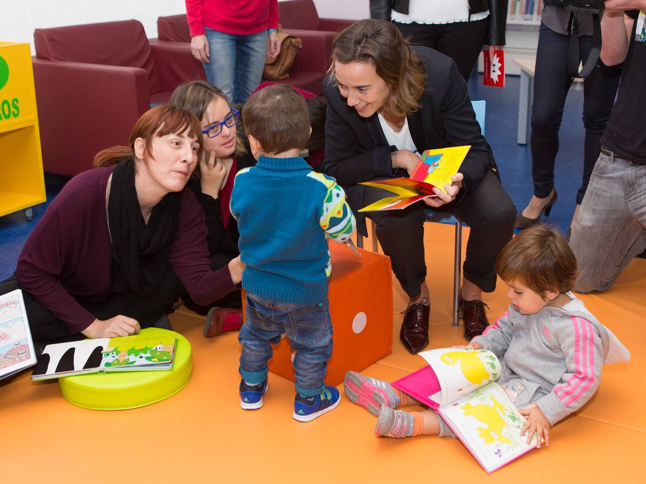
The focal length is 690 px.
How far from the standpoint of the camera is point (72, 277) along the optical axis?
2.03 m

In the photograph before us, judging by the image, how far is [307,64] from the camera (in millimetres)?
4617

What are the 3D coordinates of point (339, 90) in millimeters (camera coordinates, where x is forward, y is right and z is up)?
(2033, 50, 448)

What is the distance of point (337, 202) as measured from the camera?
1.67 m

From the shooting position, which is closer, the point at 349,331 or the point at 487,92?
the point at 349,331

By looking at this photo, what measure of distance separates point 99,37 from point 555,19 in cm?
245

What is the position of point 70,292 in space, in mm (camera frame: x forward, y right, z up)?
(2063, -756, -151)

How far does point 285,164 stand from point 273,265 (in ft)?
0.83

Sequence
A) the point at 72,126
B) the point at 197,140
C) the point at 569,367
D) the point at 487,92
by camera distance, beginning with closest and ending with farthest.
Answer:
1. the point at 569,367
2. the point at 197,140
3. the point at 72,126
4. the point at 487,92

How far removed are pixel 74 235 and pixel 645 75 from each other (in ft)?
5.82

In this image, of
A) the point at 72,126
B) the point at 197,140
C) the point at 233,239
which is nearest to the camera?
the point at 197,140

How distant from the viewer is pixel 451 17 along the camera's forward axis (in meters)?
2.80

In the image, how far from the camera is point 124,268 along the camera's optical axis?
2046 mm

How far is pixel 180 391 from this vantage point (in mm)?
1971

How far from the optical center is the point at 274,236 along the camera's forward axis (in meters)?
1.68

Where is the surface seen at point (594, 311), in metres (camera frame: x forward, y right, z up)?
(2.34, 0.92, -0.23)

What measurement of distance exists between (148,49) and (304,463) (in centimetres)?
311

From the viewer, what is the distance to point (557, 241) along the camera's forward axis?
1675mm

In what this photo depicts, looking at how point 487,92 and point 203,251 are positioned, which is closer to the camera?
point 203,251

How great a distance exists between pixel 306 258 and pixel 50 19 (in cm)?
303

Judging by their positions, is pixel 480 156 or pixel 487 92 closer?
pixel 480 156

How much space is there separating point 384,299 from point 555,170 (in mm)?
2251

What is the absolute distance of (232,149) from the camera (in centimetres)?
220
